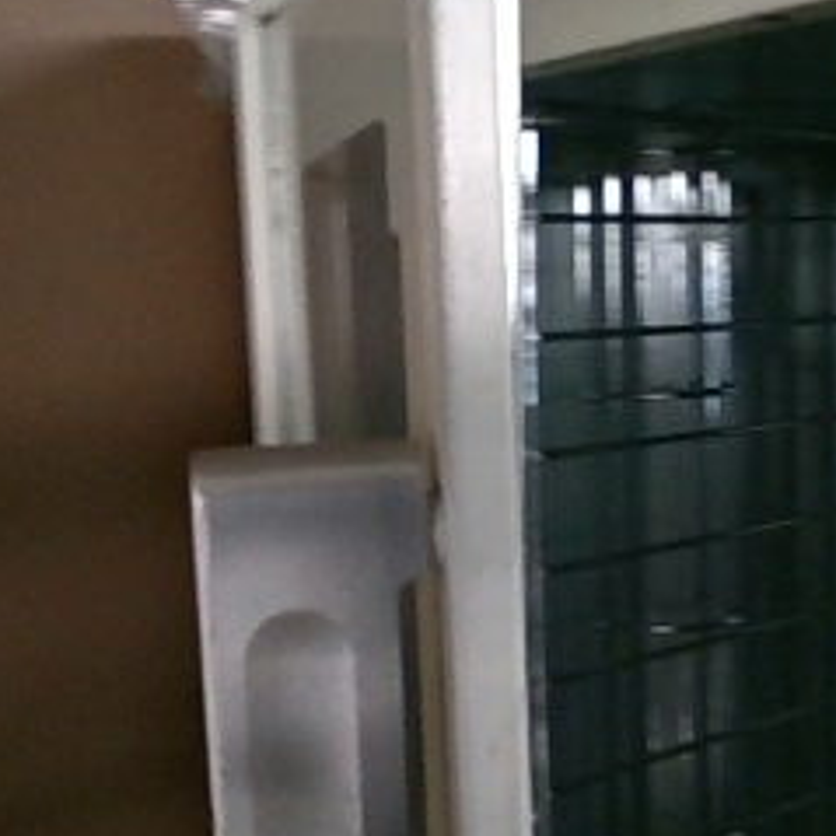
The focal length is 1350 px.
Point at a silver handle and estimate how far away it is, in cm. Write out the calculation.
Pixel: (306, 687)
Edges: (209, 736), (411, 724)
Size in the image = √((411 − 209)² + (736 − 724)²) = 202 px
Real size ≈ 2.4 cm
Depth = focal length × real size ÷ size in the image = 1350 × 2.4 ÷ 202 = 16.0 cm
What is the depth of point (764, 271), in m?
0.372
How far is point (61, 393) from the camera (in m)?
0.301
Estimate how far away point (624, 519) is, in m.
0.363
